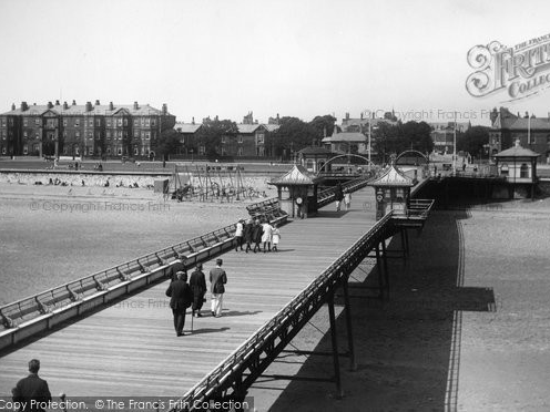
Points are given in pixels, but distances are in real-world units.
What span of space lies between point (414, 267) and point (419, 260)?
233 centimetres

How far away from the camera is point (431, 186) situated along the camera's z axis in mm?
66876

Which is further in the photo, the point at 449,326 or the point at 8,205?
the point at 8,205

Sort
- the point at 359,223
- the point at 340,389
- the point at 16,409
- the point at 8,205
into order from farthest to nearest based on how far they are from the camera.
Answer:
the point at 8,205, the point at 359,223, the point at 340,389, the point at 16,409

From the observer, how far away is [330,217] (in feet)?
115

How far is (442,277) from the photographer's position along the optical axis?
34.8 metres

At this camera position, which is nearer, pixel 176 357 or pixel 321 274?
pixel 176 357

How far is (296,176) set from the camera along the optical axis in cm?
3402

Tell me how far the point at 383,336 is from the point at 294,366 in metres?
4.70

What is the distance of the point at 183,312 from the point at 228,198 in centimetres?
6100

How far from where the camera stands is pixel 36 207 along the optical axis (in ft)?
220

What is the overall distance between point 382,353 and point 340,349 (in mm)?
1224

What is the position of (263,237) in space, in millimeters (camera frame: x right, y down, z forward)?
(-381, 1037, 24257)

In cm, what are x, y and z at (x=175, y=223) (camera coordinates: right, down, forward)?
(-759, 132, 5664)

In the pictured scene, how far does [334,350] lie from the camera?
57.3ft

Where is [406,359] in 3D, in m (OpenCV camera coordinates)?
(3.74, 4.38, 21.01)

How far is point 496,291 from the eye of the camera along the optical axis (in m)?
31.2

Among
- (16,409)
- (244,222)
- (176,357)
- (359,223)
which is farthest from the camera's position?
(359,223)

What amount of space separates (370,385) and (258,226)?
24.4 ft

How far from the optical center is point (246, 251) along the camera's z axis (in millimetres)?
24577

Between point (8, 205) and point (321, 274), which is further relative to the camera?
point (8, 205)

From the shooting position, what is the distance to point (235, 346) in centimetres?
1385

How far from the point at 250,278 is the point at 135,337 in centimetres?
623
